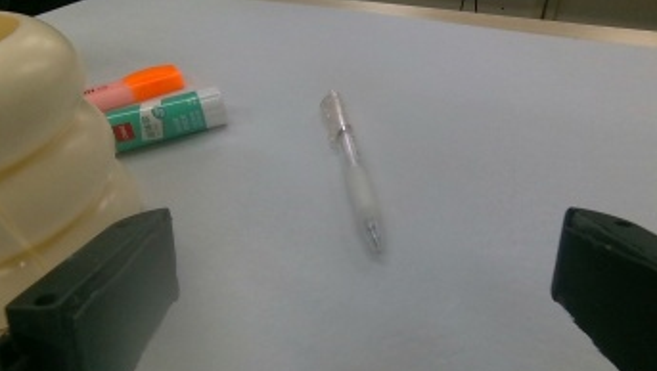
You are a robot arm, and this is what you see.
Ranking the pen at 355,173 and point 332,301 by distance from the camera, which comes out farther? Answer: The pen at 355,173
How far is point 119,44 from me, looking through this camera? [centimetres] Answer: 41.3 centimetres
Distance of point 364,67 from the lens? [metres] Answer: 0.331 metres
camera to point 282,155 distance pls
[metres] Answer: 0.245 metres
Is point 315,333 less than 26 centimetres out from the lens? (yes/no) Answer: Yes
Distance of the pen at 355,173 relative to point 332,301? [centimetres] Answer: 7.7 centimetres
